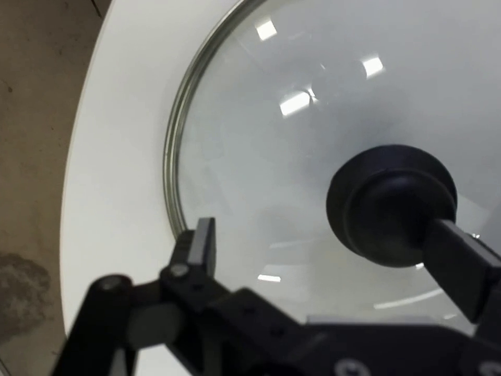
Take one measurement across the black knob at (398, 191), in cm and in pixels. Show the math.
Actual size ≈ 5.8 cm
Edge pixels: (351, 250), (430, 154)
Size in pixels = sqrt((430 - 351)^2 + (250 - 154)^2) = 124 px
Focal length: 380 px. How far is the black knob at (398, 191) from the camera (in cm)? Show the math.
Depth = focal length * actual size / size in pixels = 380 * 5.8 / 124 = 17.8 cm
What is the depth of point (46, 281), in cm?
124.1
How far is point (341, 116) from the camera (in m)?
0.22
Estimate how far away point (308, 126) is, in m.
0.22
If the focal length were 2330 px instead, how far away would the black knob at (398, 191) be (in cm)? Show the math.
Depth = focal length * actual size / size in pixels = 2330 * 5.8 / 124 = 109.0 cm
